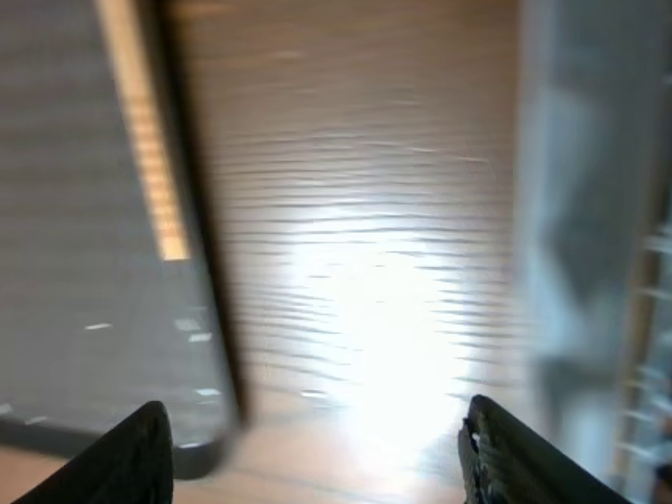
By how much does the camera's distance to the spot at x=242, y=373 exceed its distance to the spot at x=343, y=141, in inches? Answer in a sentence. Answer: The spot at x=242, y=373 is farther from the camera than the spot at x=343, y=141 by 2.4 inches.
